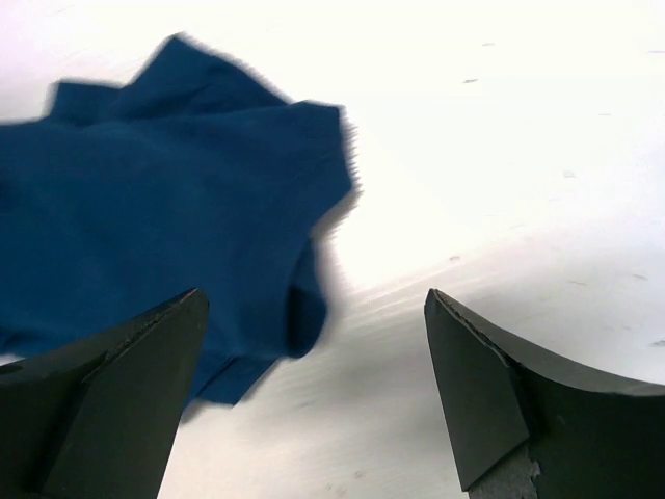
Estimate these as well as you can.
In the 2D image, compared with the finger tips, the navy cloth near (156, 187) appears higher.
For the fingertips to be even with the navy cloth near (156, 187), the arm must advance 9.6 cm.
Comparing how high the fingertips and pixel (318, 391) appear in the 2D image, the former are higher.
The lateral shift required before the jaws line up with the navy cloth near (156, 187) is 9.6 cm to the left.
